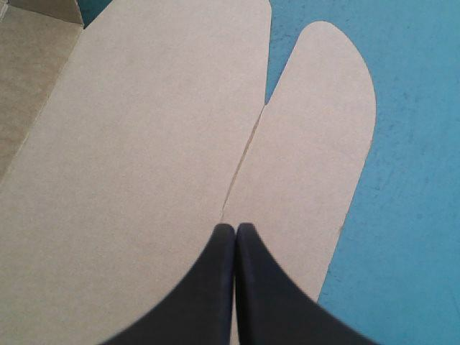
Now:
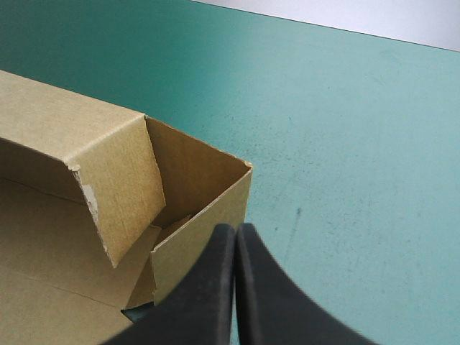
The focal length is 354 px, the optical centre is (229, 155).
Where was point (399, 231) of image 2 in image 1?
[453, 137]
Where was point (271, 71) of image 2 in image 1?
out of view
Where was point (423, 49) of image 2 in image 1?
out of view
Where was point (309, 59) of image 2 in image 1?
out of view
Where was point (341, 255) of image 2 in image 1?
[369, 169]
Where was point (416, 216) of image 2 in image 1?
out of view
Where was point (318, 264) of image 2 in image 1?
[337, 180]
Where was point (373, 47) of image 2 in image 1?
out of view
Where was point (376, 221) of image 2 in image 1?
[422, 124]
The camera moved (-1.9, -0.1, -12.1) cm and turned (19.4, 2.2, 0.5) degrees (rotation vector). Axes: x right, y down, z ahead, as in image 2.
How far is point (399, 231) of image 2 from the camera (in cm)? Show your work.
Same point in image 1: (453, 137)
Lens distortion: small
With the camera's turn undone = (453, 137) rotated by (-19.4, -2.2, -0.5) degrees = (443, 257)
Disparity in x = 443 - 399 = 44 px
Pixels from centre = 443 - 229 = 214 px
Depth = (focal length * move right - pixels from centre * move ahead) / disparity = (354 * (-1.9) - 214 * (-12.1)) / 44 = (-672.6 - (-2589.4)) / 44 = 1916.8 / 44 = 43.6 cm
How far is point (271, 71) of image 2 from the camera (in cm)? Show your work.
Same point in image 1: out of view, so can't triangulate
Depth by eye: about 57.1 cm
